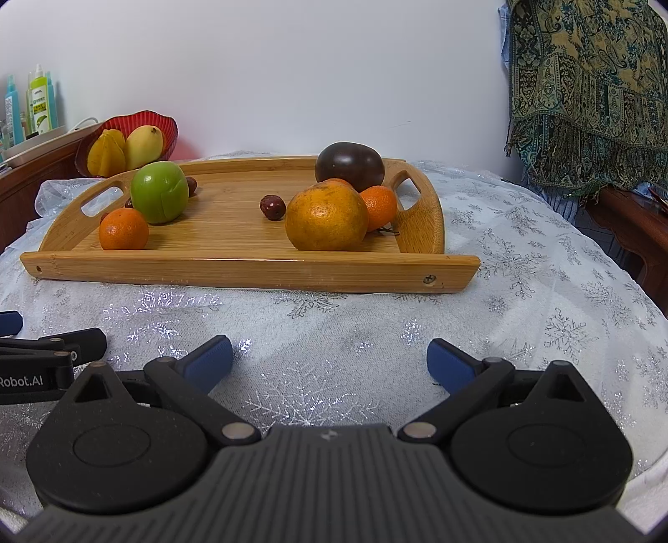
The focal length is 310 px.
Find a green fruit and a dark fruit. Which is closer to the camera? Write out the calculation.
Green fruit: at (158, 189), depth ≈ 23.6 cm
Dark fruit: at (358, 164), depth ≈ 26.2 cm
Depths: 23.6 < 26.2
Closer to the camera: green fruit
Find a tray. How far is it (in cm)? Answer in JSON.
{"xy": [233, 251], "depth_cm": 17.9}
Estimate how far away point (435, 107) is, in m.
0.574
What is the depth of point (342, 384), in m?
0.139
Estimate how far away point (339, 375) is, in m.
0.143
